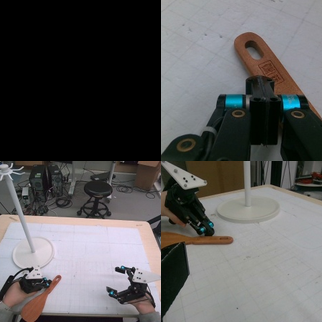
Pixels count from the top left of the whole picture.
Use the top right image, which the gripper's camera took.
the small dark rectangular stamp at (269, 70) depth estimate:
11 cm
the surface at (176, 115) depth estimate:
11 cm
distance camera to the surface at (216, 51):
13 cm
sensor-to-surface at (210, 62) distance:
13 cm
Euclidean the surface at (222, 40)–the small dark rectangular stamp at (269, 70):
6 cm
